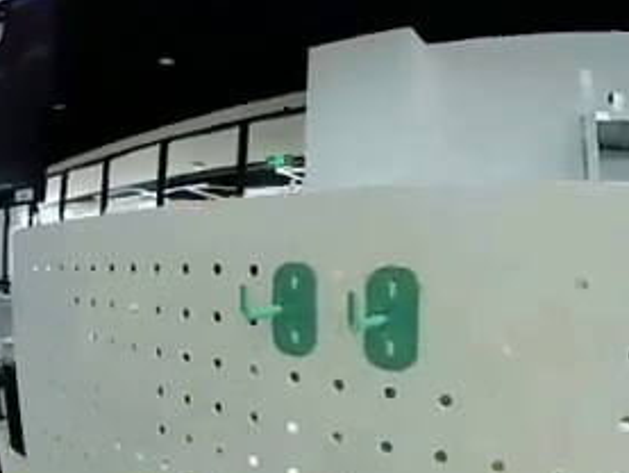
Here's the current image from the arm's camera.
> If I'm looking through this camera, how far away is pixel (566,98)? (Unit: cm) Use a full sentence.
Pixel (566,98) lies at roughly 236 cm from the camera.
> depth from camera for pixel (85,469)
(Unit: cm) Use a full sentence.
From the lens, pixel (85,469) is about 33 cm away.
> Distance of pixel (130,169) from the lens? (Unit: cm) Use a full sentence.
In this image, the depth of pixel (130,169) is roughly 460 cm.
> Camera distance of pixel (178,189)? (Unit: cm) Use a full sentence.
Pixel (178,189) sits 435 cm from the camera.
